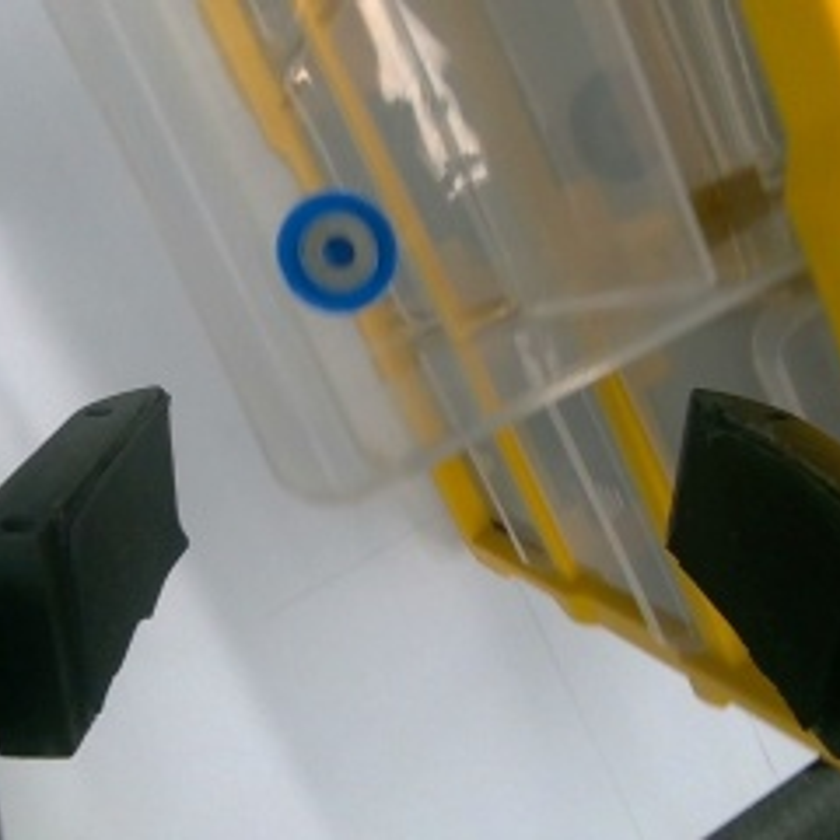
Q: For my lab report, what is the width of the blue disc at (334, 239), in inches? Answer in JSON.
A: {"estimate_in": 1.1}
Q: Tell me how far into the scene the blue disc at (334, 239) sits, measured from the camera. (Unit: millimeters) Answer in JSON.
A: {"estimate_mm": 178}
